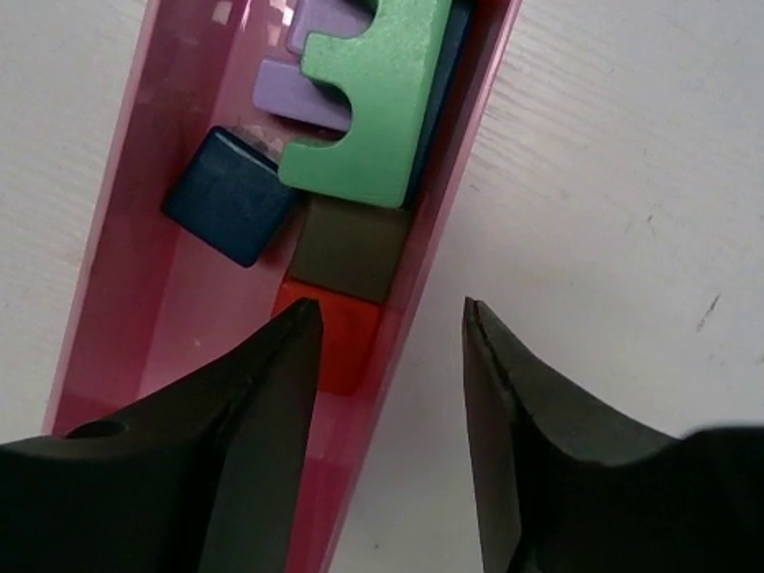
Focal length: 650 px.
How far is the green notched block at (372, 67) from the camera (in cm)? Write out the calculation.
Actual span ≈ 2.9 cm
Endpoints: (303, 51), (431, 81)
Apparent span = √((431 − 303)² + (81 − 51)²) = 131 px
Depth = focal length × actual span / apparent span = 650 × 2.9 / 131 = 14.4 cm
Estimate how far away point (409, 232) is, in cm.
18.1
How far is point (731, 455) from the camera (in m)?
0.033
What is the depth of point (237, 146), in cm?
17.5
